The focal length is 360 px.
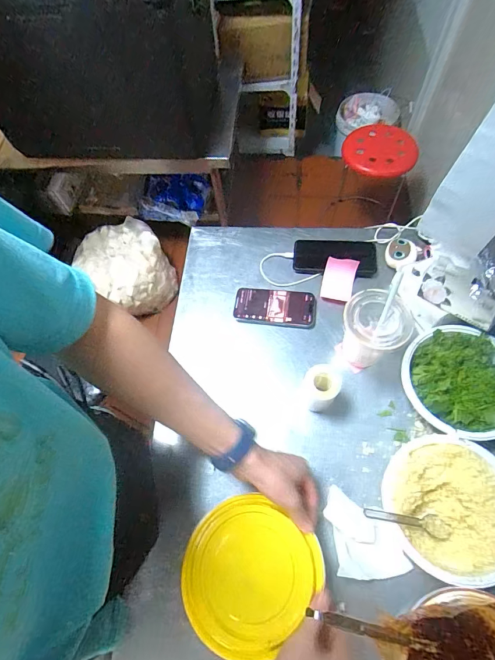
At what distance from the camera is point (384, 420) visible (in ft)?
1.836

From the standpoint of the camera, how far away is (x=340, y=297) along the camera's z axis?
2.148ft

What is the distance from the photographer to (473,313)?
1.767 ft

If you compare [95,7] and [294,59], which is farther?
[294,59]

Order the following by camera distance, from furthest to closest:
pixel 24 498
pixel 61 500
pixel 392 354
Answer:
1. pixel 392 354
2. pixel 61 500
3. pixel 24 498

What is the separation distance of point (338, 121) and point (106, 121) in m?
1.325

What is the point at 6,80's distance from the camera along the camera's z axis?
3.565 feet

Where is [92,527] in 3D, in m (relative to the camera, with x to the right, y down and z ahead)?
(-0.140, 0.177, 0.320)

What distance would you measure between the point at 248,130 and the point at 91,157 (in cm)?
116.9

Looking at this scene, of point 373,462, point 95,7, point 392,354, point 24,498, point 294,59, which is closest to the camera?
point 24,498

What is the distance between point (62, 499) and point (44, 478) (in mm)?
32

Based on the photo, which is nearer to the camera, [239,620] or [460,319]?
[239,620]

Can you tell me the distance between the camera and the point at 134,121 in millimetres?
1166

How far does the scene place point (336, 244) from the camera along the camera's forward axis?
71.2cm

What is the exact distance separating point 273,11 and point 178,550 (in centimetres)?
195.1

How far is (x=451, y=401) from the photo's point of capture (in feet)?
1.716

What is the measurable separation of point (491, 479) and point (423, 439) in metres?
0.094

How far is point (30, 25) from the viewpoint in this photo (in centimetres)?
95.3

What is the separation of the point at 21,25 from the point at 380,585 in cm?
148.1

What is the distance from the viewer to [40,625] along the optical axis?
271mm

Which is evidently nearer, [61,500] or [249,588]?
[61,500]

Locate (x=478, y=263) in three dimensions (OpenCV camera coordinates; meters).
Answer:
(0.324, -0.092, 0.498)

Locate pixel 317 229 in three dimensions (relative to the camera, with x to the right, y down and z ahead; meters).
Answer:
(0.143, -0.206, 0.731)
